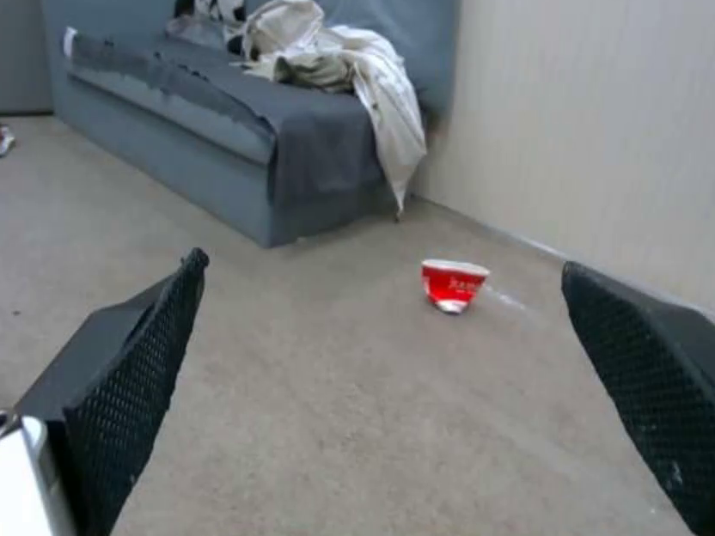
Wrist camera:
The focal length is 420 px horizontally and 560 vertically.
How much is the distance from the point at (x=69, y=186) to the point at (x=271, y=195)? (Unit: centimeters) I'd say 71.4 cm.
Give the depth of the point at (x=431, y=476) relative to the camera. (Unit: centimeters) Close to 57.8 cm.
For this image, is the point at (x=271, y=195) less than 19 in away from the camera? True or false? false
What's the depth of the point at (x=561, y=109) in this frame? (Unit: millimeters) It's about 1284 mm away.
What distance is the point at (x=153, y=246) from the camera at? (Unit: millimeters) About 1025 mm from the camera.
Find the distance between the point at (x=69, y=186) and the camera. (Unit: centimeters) Its depth is about 124.3 cm.
